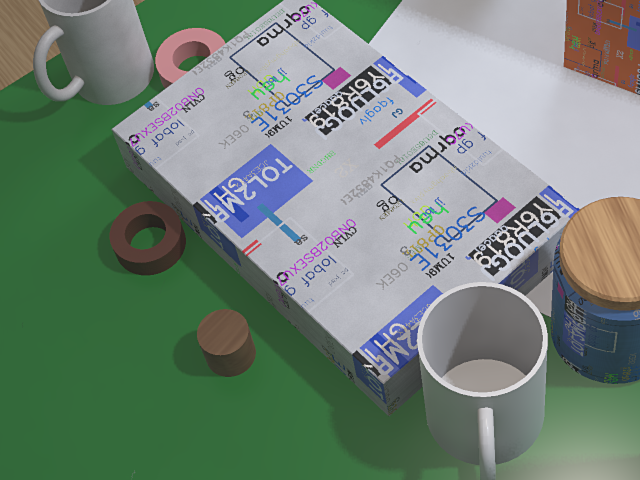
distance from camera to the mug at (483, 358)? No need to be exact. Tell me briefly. Close to 1.00 m.
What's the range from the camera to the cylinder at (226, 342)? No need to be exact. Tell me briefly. About 1.00 m.
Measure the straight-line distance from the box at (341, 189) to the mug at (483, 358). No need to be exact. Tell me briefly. They're about 0.16 m apart.
